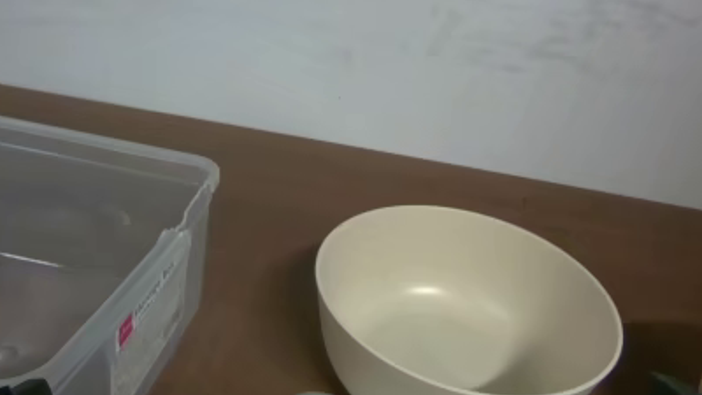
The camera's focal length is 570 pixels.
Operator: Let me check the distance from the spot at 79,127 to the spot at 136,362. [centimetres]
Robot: about 40.7 cm
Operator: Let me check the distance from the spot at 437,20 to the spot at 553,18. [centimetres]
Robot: about 11.1 cm
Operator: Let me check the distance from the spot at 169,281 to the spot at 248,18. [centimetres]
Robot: about 39.2 cm
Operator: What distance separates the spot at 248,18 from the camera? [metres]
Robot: about 0.593 m
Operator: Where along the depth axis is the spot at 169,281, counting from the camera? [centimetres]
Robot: about 27.5 cm
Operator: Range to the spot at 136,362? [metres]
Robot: about 0.258 m
